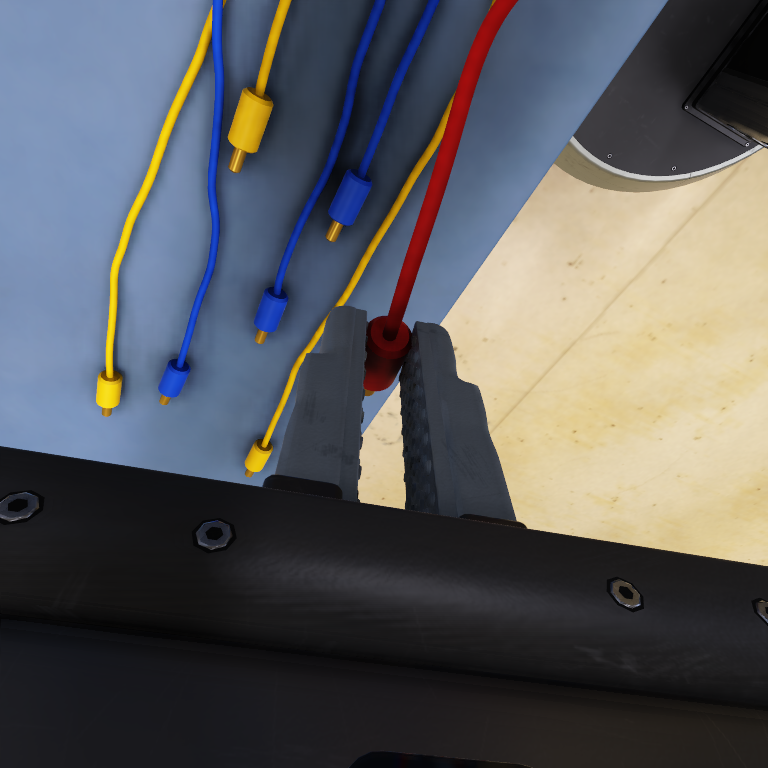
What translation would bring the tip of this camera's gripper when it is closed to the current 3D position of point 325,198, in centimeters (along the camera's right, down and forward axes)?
(-3.0, -8.3, 11.0)

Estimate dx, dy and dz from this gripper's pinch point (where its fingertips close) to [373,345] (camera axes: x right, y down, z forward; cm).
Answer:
(-0.3, 0.1, -1.1)

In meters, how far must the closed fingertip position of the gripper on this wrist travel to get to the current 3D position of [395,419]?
1.425

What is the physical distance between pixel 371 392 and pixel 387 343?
3.3 centimetres

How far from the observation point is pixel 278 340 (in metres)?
0.319

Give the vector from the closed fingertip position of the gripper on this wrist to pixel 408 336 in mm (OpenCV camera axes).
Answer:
(7, -2, -8)

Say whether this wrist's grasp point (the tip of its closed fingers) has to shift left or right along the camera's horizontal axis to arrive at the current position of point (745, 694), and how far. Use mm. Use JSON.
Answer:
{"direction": "right", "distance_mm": 40}

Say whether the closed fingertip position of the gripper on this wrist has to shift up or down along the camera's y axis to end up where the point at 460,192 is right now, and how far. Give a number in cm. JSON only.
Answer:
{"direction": "up", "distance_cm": 8.5}

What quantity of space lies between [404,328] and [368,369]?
16 millimetres

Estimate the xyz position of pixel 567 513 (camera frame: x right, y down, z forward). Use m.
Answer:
(0.662, 0.467, 1.856)

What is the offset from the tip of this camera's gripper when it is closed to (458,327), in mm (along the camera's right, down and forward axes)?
(196, -137, 1203)

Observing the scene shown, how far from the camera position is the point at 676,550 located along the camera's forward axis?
6.542 feet

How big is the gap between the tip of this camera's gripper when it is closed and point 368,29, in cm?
14.8

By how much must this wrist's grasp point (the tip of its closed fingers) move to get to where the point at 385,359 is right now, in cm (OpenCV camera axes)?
(0.0, 0.5, -1.0)

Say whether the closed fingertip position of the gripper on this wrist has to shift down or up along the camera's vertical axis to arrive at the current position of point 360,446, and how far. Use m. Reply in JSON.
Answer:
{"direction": "down", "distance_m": 0.024}

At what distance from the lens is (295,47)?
22.1 centimetres

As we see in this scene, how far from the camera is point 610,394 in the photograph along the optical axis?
1494 millimetres

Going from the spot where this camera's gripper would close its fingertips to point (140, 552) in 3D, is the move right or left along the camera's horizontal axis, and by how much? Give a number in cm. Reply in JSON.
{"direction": "left", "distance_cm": 2.6}

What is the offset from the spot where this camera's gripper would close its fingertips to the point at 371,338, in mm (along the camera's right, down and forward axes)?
(-3, -1, -11)
